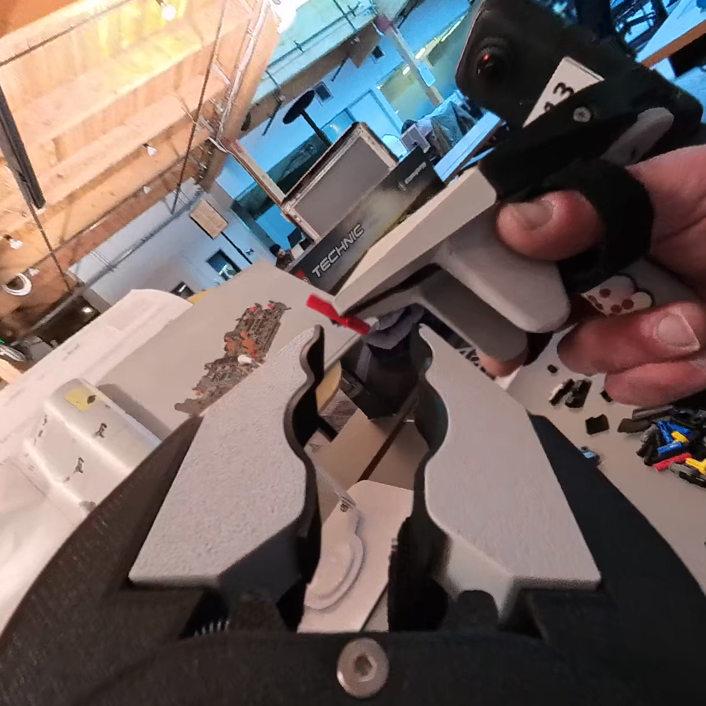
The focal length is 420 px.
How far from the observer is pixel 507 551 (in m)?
0.063

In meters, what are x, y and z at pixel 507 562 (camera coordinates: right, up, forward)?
(0.023, -0.032, 0.062)

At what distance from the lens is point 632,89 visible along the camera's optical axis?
14.8 cm

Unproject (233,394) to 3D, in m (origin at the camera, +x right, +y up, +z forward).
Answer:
(-0.028, -0.010, 0.101)

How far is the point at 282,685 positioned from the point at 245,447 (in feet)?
0.149

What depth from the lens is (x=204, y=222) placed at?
4.501 m

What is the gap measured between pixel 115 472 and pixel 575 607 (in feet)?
1.301

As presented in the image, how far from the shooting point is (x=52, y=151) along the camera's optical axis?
4.836m

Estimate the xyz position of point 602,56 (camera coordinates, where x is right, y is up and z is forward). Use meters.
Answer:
(0.109, 0.127, 0.188)

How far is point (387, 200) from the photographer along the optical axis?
2.258ft

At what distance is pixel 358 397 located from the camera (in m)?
0.657

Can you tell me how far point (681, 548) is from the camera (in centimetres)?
24.6

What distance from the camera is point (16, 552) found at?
0.357 metres

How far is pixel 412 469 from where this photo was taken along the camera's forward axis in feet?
1.659
